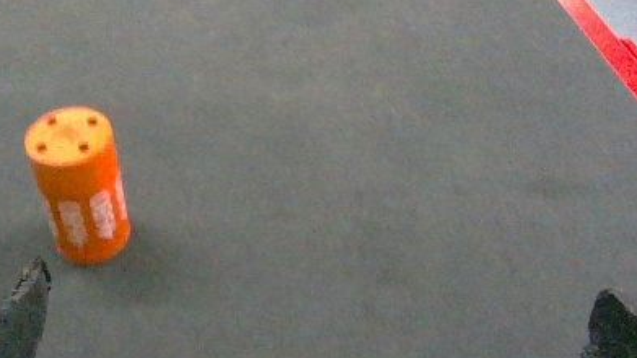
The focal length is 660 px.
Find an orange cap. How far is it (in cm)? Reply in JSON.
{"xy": [75, 184], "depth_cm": 33.6}
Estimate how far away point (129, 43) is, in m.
0.572
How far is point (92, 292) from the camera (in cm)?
36.3
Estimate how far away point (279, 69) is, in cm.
53.9
